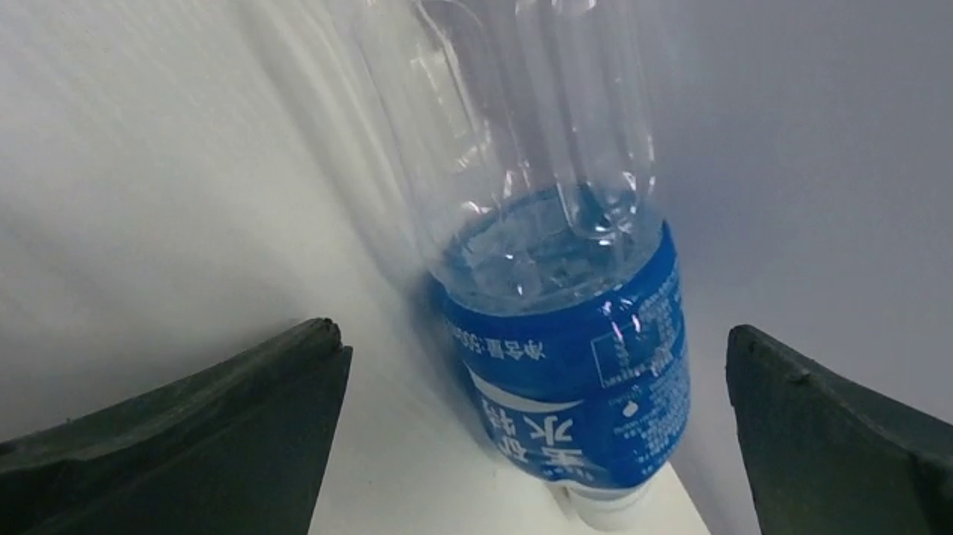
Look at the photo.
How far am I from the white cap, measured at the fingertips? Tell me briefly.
Around 10.9 centimetres, I'd say.
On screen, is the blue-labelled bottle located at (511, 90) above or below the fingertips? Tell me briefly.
In the shot, the blue-labelled bottle located at (511, 90) is above the fingertips.
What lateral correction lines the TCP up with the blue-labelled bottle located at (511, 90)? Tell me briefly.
Around 0.8 centimetres left.
